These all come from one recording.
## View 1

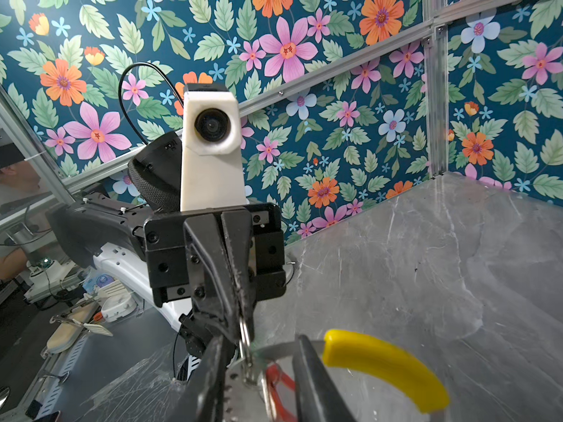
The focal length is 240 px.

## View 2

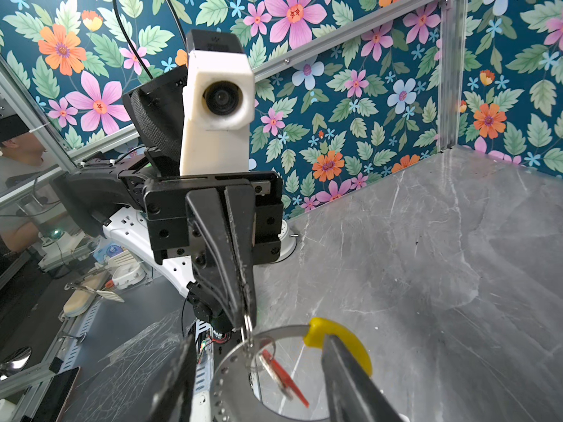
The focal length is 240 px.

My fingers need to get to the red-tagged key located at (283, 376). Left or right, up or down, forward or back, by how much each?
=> right 16 millimeters, then down 57 millimeters, then forward 23 millimeters
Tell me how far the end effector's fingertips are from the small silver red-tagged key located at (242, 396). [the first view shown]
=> 28 millimeters
